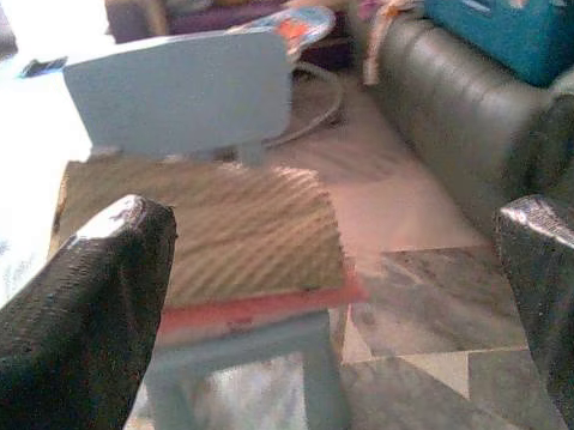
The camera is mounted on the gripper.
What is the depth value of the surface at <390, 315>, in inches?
~44.0 inches
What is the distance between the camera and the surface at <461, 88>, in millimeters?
~1103 millimeters
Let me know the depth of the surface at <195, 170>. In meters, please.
~0.833 meters
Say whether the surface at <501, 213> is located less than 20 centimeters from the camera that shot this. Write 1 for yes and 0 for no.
1
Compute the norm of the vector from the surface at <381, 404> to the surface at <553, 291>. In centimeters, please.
~95.1 centimeters
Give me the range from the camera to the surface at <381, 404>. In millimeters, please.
~955 millimeters
